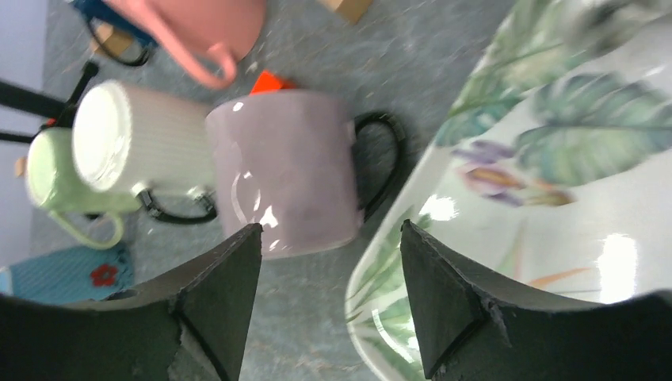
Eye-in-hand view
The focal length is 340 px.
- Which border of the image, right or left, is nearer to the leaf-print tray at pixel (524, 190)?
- right
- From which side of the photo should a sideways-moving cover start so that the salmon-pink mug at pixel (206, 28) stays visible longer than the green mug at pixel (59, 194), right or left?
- left
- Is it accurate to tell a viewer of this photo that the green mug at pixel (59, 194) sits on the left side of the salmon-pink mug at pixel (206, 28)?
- yes
